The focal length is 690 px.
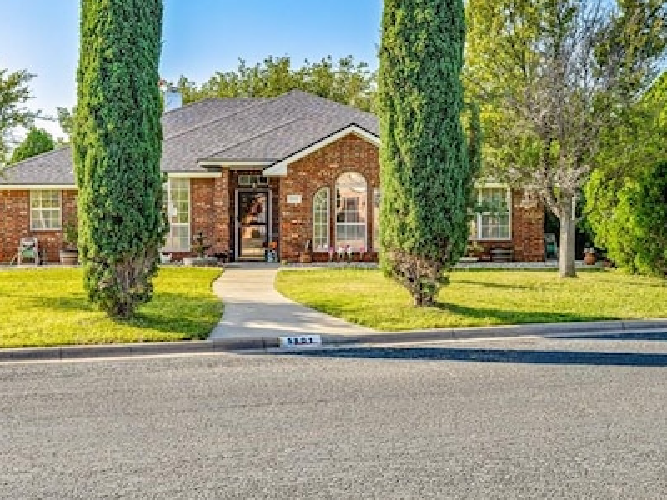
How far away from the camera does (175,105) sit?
27608mm

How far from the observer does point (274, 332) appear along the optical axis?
361 inches

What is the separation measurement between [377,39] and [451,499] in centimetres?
897

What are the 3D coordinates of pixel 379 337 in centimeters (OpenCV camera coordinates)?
(59, 114, 909)

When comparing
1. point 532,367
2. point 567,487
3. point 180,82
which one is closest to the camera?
point 567,487

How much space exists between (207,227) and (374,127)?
6.31 m

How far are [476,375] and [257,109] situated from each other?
68.2 feet

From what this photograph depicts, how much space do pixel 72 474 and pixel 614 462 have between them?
344 centimetres

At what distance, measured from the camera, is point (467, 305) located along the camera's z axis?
37.7 ft

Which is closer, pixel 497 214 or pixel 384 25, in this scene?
pixel 384 25

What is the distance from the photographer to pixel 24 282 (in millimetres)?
15190

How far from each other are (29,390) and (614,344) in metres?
6.81

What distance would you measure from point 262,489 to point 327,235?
54.8ft

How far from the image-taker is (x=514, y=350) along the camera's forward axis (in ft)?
27.6

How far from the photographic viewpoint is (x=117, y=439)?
16.3ft

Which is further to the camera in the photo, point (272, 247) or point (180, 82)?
point (180, 82)

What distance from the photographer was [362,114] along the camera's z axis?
82.3ft

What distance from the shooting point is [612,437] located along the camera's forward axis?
5.11 metres

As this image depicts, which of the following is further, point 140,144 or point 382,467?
point 140,144

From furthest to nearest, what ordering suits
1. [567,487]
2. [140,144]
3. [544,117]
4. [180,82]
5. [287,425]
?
[180,82] → [544,117] → [140,144] → [287,425] → [567,487]

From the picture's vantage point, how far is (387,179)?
441 inches

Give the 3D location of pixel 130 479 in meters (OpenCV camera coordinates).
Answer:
(-1.25, 1.41, 4.19)

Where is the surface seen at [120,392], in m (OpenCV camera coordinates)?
(-1.99, 1.33, 6.32)
